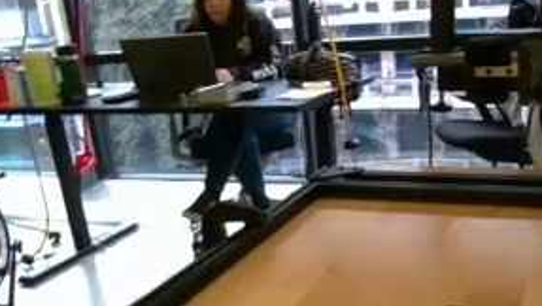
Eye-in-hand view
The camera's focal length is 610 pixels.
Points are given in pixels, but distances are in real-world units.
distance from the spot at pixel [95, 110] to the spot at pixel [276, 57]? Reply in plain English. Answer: Close to 3.1 feet.
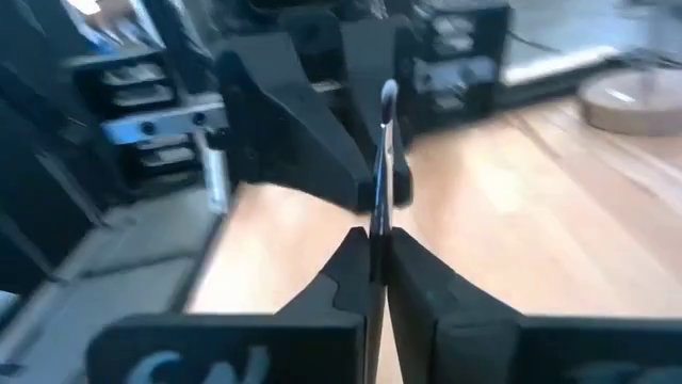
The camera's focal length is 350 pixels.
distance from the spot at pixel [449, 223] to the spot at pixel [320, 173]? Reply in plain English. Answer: Close to 1.1 feet.
